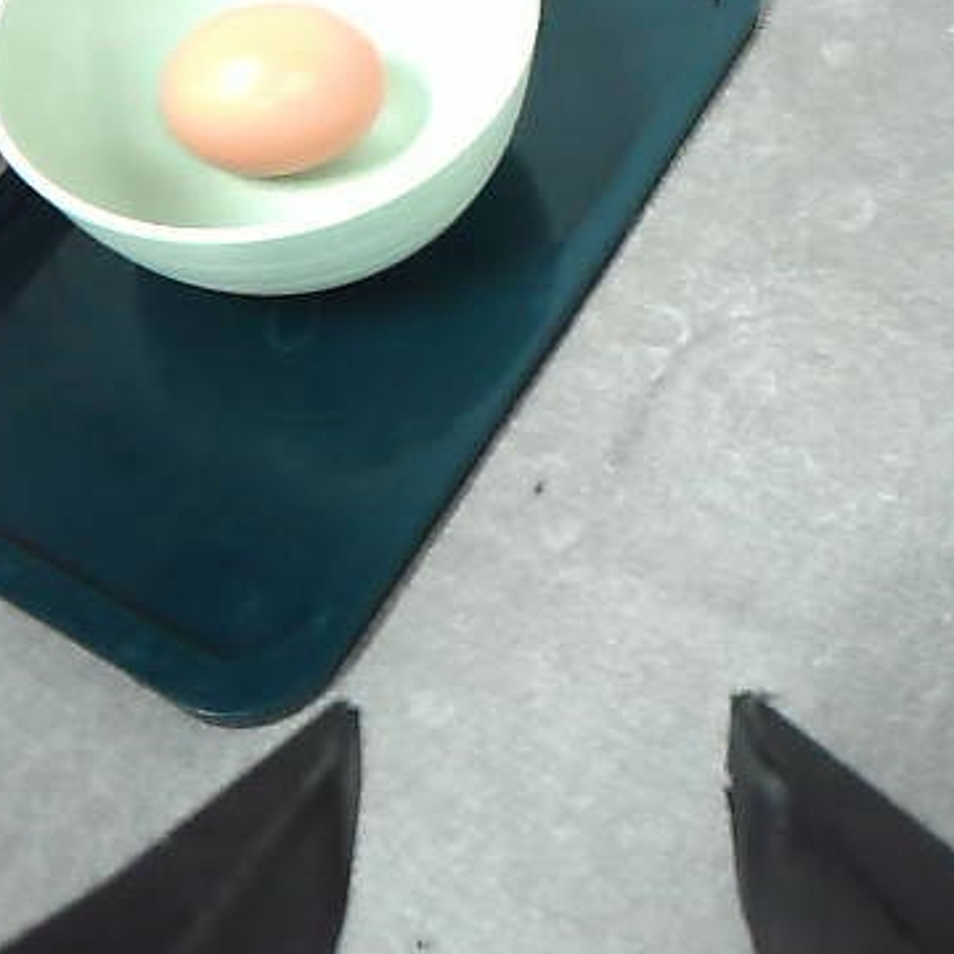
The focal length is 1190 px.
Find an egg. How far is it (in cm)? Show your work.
Pixel: (271, 88)
Opposite edges: (160, 90), (382, 90)
Size in pixels = 382 - 160 = 222 px
Actual size ~ 5.7 cm
Distance from the camera = focal length * actual size / size in pixels = 1190 * 5.7 / 222 = 30.6 cm
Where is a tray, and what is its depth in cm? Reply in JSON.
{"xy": [194, 478], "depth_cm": 29.8}
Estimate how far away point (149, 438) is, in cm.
30.4
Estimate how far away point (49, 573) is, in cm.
28.4
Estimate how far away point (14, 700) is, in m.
0.278
